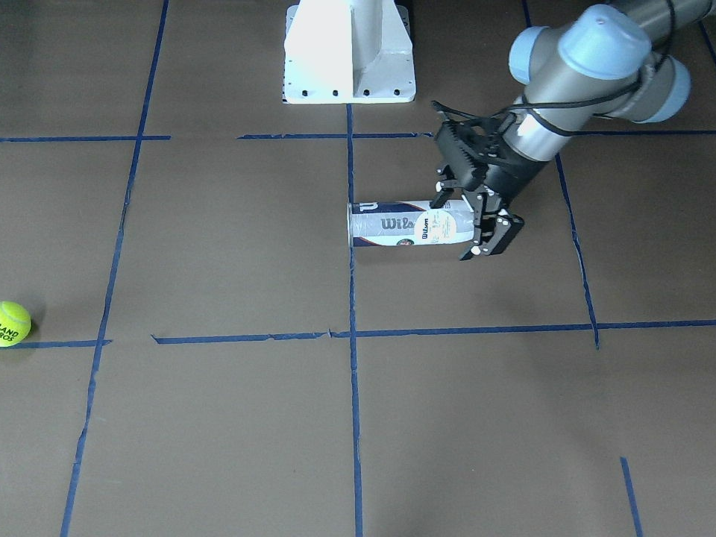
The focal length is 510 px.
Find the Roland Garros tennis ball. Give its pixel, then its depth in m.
(4, 324), 0.758 m
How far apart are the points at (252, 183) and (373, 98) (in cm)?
29.5
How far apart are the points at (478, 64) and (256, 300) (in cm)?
67.4
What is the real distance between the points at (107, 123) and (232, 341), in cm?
50.9
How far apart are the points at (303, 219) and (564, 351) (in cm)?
49.8
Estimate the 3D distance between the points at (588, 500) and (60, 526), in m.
0.739
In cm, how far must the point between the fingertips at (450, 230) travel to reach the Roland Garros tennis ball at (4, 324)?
66.6
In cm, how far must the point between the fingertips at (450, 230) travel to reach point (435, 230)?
12.9
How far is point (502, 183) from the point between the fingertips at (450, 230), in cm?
13.3
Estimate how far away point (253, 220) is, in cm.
91.2
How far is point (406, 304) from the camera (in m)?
0.854
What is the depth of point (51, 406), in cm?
76.9
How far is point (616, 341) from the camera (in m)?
0.847
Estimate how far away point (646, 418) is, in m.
0.800
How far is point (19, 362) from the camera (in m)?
0.790
